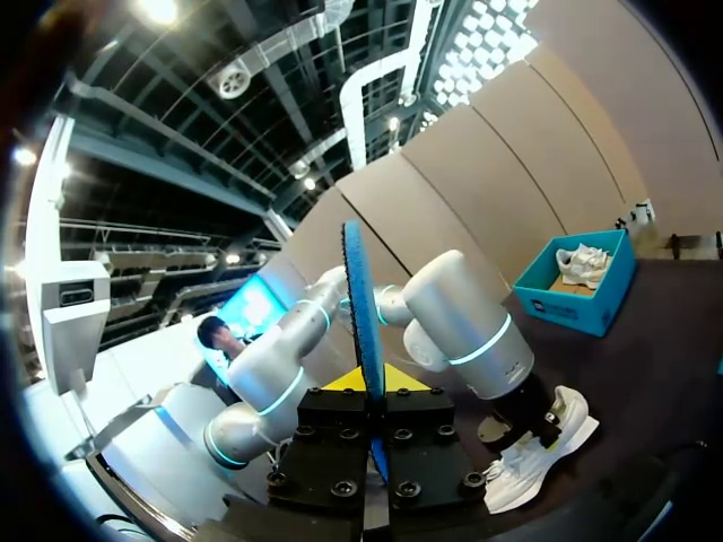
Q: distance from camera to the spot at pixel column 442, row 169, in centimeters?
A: 183.1 cm, roughly.
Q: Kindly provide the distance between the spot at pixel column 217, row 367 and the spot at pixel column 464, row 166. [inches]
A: Around 111.8 in, point to point.
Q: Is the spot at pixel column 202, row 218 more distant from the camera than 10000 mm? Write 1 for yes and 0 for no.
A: 0
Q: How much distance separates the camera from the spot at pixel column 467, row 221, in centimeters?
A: About 192.4 cm from the camera.
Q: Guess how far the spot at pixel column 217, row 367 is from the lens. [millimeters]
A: Around 1720 mm.
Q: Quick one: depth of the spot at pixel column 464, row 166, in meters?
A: 1.766 m or so.
